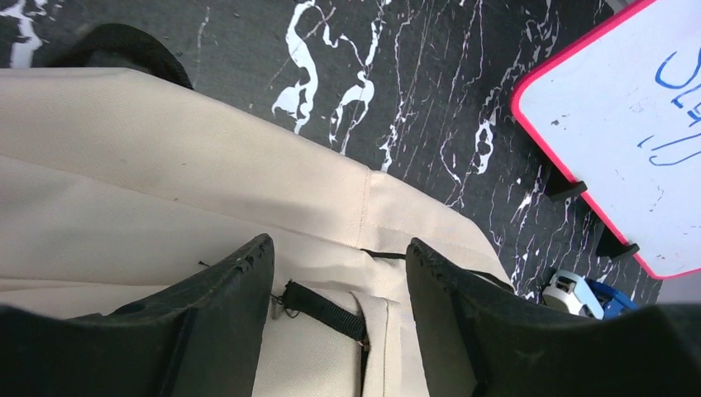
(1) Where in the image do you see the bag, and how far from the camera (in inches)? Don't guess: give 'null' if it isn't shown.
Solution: (x=165, y=166), 5 inches
